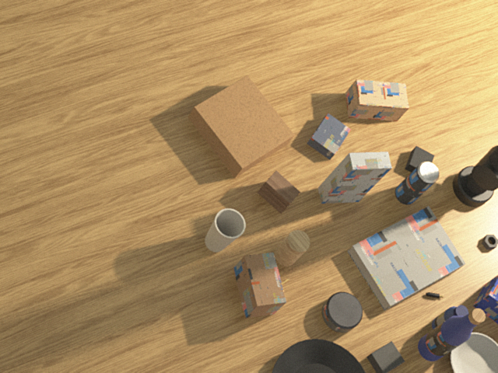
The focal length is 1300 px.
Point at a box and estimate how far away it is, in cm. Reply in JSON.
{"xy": [259, 284], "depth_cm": 271.1}
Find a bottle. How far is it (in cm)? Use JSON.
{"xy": [449, 335], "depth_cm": 273.6}
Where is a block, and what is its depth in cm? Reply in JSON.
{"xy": [418, 158], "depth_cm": 303.4}
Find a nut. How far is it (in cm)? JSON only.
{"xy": [492, 239], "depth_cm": 303.4}
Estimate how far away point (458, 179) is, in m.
3.04
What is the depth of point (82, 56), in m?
2.89
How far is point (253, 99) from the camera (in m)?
2.93
